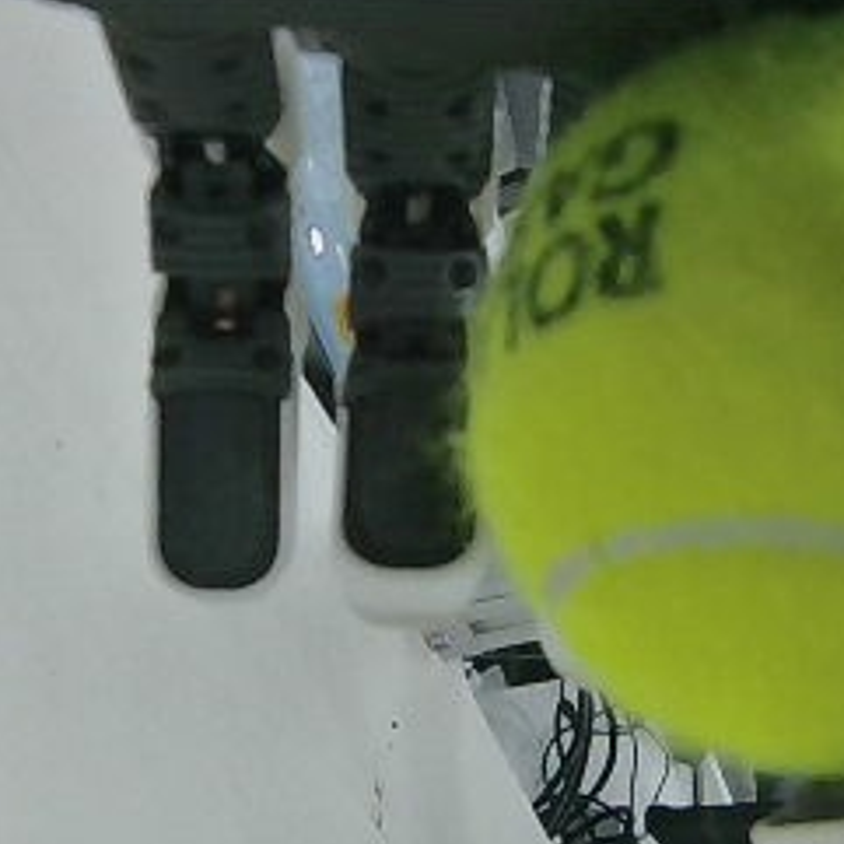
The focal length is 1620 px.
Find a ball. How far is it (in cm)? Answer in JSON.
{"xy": [726, 478], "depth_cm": 10.3}
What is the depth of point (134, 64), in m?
0.139
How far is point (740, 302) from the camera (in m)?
0.100
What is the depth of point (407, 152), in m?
0.158
